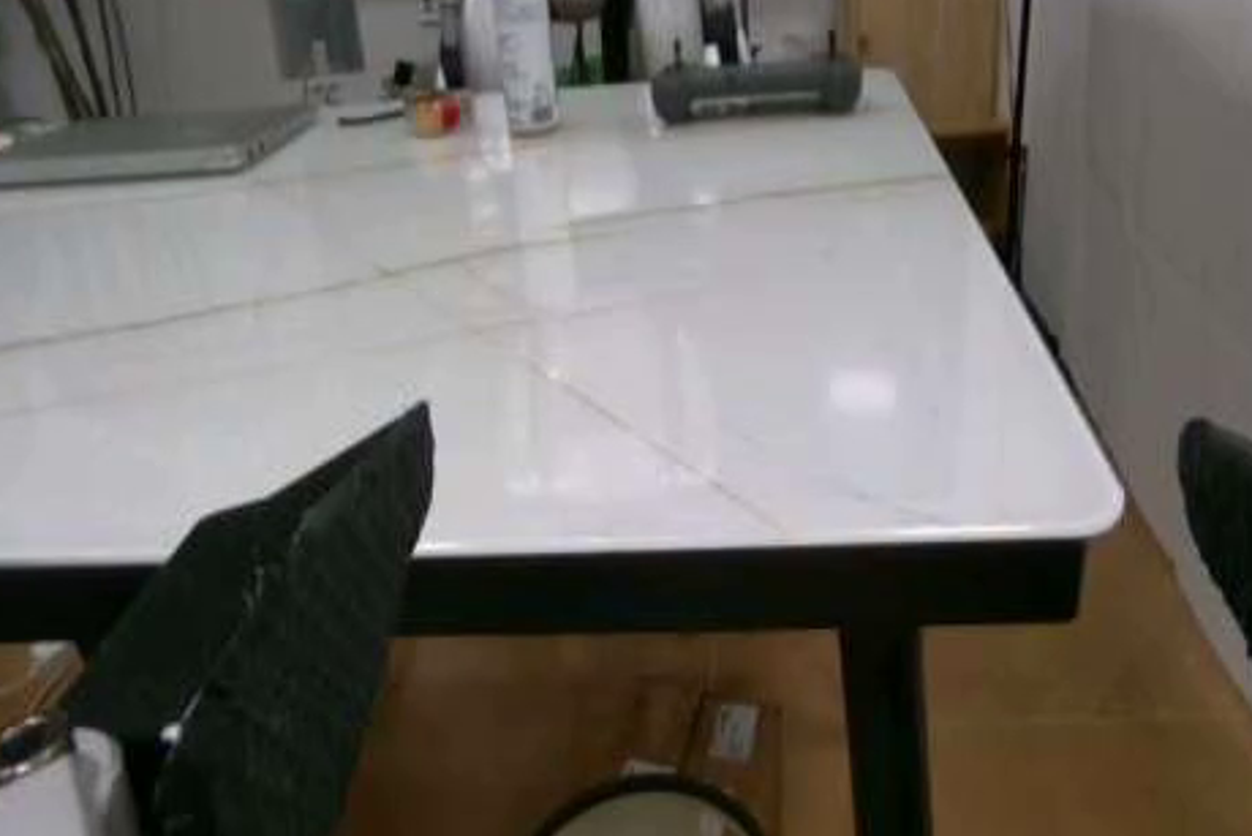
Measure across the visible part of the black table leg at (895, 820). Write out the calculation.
Physical size ≈ 4.2 cm
Edges: (855, 824), (928, 818)
Size in pixels = √((928 - 855)² + (824 - 818)²) = 73 px
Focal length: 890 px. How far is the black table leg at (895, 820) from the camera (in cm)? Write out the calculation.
Distance = focal length · physical size / size in pixels = 890 · 4.2 / 73 = 51.2 cm
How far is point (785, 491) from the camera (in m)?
0.40
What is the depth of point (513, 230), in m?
0.70
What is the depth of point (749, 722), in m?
1.17
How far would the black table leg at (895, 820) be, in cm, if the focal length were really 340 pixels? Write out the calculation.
Distance = focal length · physical size / size in pixels = 340 · 4.2 / 73 = 19.6 cm
